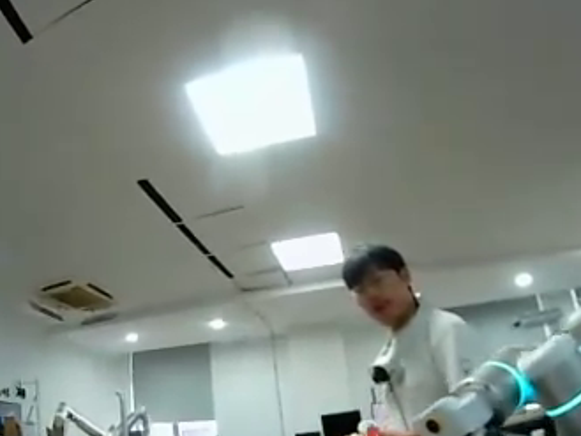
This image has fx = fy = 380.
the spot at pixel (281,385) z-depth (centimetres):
498.8
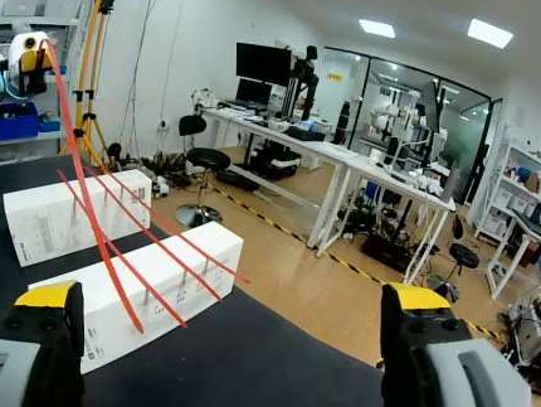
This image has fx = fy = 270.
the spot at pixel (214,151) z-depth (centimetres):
194.5
